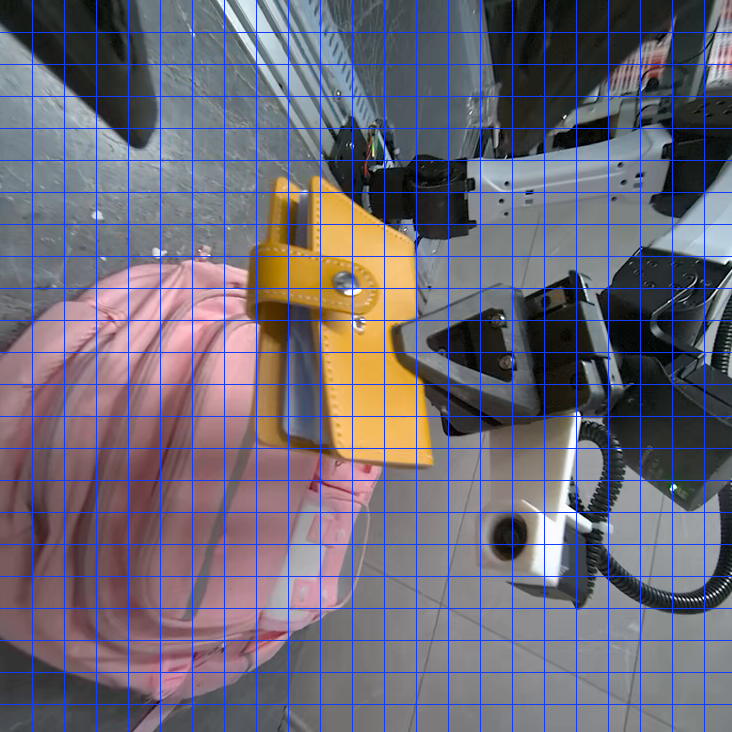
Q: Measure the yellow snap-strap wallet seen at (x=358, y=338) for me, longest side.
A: Roughly 4.1in.
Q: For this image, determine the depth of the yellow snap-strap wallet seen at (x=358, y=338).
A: Roughly 6.2in from the viewpoint.
